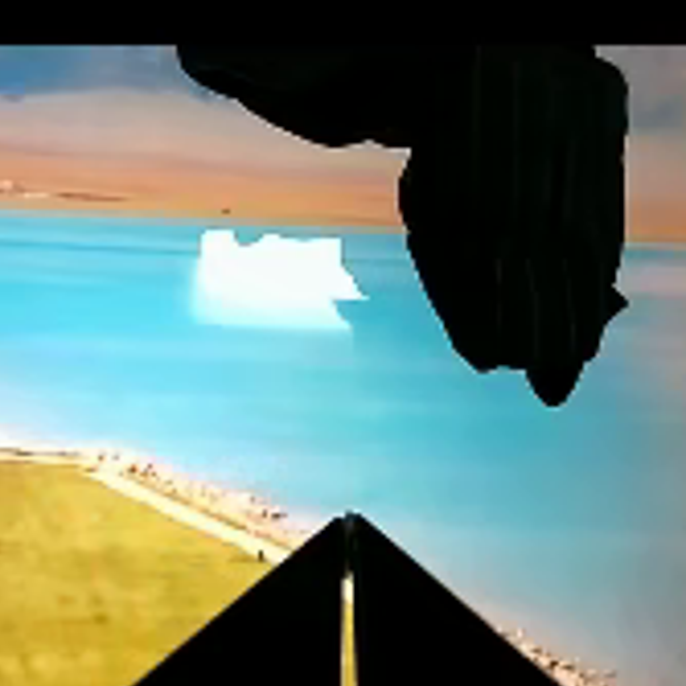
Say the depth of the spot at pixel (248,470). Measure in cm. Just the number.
41.7
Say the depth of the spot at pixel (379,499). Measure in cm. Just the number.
42.8
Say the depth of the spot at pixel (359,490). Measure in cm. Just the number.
42.7
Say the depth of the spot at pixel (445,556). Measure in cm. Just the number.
42.0
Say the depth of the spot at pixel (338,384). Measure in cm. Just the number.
44.0
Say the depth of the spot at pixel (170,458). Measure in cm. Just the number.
41.1
